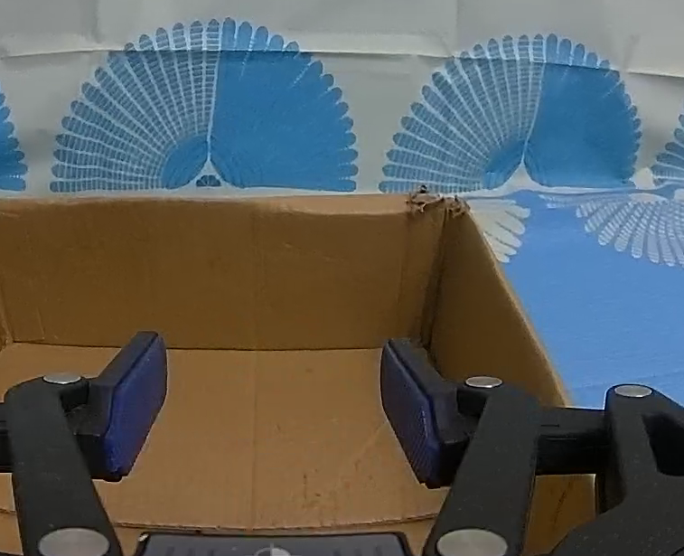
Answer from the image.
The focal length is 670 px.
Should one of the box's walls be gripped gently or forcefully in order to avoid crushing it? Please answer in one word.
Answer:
Gently
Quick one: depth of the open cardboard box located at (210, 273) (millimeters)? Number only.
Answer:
380
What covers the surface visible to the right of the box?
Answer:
A blue and white patterned cloth
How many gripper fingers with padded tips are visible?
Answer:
Two
